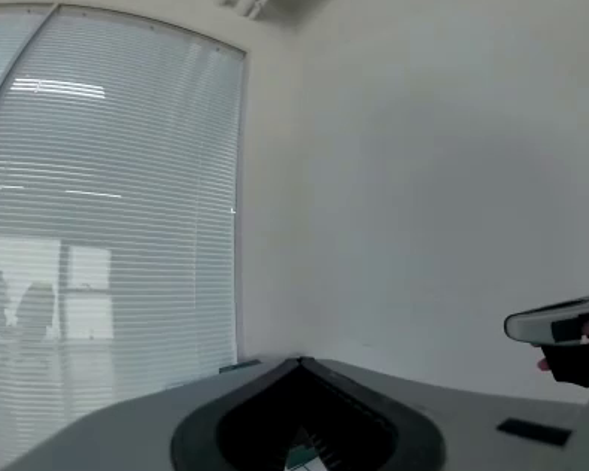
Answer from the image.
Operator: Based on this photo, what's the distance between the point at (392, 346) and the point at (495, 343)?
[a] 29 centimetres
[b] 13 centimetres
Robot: [a]
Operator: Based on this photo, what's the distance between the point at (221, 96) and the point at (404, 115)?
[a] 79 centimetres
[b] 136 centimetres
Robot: [a]
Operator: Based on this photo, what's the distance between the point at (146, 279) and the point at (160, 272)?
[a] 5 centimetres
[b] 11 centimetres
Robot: [a]
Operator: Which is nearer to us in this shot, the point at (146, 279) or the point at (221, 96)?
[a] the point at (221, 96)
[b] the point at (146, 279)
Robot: [b]
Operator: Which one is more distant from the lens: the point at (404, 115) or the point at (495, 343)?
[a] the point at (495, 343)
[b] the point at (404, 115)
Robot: [b]
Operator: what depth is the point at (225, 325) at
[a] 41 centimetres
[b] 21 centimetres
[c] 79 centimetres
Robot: [c]
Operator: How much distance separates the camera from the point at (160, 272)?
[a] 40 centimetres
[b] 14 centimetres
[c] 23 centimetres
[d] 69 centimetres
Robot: [d]
